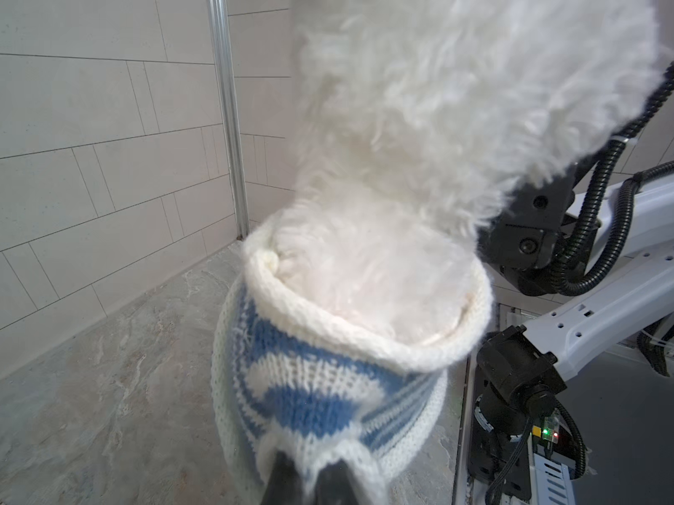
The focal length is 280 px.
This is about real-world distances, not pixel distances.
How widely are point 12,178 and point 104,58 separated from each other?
26.4cm

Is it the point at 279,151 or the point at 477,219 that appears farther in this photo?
the point at 279,151

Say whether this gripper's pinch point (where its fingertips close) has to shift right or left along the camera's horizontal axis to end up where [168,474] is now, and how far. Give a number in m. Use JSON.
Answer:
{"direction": "left", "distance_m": 0.219}

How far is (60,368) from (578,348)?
31.82 inches

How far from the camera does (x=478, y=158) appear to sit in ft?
0.227

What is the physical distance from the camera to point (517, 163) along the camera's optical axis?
7.2 cm

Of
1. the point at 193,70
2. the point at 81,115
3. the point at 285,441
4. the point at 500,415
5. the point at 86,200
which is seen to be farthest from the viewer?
the point at 193,70

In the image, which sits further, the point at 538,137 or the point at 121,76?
the point at 121,76

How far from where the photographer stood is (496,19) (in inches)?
2.36

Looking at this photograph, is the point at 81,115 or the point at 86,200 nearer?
the point at 81,115

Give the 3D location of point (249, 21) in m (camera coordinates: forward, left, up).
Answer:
(0.695, 0.218, 0.522)

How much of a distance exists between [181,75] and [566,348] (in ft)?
2.846

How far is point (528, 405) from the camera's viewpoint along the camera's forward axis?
14.41 inches

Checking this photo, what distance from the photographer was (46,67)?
1.439 ft

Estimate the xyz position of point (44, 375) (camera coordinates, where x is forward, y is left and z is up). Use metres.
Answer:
(0.446, 0.534, -0.208)

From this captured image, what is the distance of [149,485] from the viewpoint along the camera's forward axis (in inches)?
13.11

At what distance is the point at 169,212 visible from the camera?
703 millimetres

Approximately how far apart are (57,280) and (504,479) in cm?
81.8

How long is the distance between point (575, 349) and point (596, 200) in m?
0.218

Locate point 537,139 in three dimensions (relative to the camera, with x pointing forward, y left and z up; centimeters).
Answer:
(7.0, -4.4, 2.3)

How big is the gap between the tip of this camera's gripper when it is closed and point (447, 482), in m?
0.408

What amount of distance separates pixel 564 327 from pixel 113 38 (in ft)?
2.818

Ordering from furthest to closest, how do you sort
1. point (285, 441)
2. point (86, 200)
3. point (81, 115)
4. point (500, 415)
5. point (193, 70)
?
point (193, 70), point (86, 200), point (81, 115), point (500, 415), point (285, 441)

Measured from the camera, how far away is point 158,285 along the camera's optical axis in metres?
0.683

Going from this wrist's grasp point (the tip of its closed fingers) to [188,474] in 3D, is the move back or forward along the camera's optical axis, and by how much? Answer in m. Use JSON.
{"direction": "forward", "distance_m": 0.258}

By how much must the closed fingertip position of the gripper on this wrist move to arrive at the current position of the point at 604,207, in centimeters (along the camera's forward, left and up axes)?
(18.2, -23.8, 9.1)

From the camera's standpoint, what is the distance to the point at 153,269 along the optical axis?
68.7 centimetres
